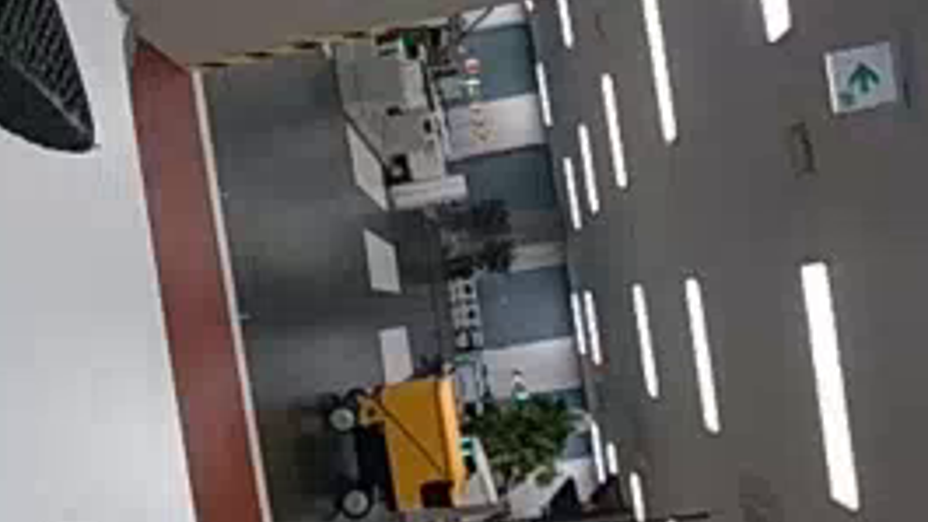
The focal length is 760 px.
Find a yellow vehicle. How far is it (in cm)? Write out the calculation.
Position in the image: (397, 418)
Opposite edges: (391, 385), (405, 511)
Span in the image = √((405 - 391)² + (511 - 385)²) = 127 px
Physical span ≈ 72.1 cm
Distance = focal length · physical span / span in the image = 760 · 72.1 / 127 = 431.5 cm
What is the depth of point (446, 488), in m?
4.328
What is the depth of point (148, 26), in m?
2.557
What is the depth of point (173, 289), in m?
2.776
